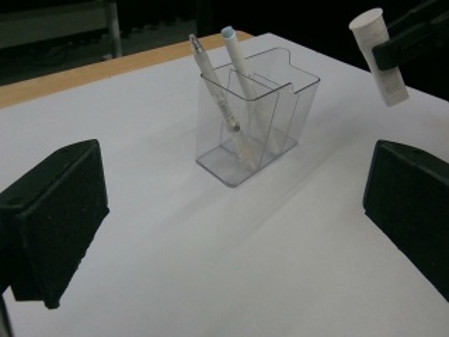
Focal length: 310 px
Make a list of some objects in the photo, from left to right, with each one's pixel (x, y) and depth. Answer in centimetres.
- white pen: [244, 152]; 29.5 cm
- white pen: [244, 76]; 29.4 cm
- clear plastic pen holder: [271, 107]; 27.6 cm

